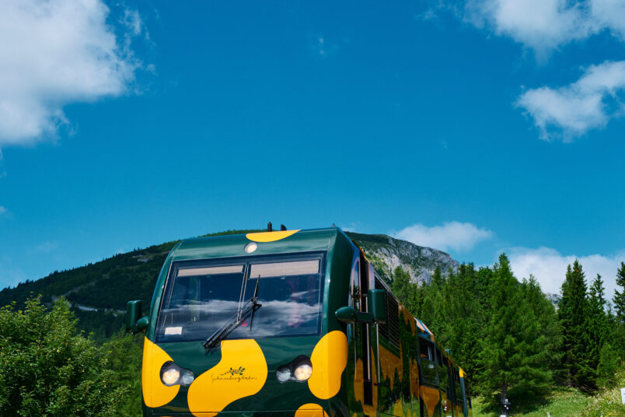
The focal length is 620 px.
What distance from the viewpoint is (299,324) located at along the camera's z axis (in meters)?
8.02

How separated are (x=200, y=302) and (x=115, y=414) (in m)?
30.4

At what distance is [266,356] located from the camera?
792 cm

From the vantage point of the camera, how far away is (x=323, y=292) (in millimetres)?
8198

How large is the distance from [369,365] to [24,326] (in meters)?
32.7

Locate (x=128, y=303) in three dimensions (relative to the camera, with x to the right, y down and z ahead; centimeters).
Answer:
(-259, 135, 882)

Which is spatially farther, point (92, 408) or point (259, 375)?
point (92, 408)

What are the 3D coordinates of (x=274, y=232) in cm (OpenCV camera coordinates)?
(-58, 36, 935)

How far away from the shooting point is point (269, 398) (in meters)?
7.78

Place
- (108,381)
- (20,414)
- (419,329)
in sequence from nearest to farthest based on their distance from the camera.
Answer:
(419,329) < (20,414) < (108,381)

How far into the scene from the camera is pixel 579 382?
70.1 m

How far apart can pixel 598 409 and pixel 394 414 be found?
13.0 m

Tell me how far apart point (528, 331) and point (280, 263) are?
171 feet

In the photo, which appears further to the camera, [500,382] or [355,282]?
[500,382]

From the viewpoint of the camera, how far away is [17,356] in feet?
107

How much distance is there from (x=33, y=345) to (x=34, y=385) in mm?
2132

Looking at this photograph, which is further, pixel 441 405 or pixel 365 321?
pixel 441 405

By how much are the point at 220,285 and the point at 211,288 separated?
13cm

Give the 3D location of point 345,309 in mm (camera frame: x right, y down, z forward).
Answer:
(430, 1308, 7979)

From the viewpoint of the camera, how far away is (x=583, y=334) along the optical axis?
230ft

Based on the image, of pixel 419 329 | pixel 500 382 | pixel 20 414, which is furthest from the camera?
pixel 500 382

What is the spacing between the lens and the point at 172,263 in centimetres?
906

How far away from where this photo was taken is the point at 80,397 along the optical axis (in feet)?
112
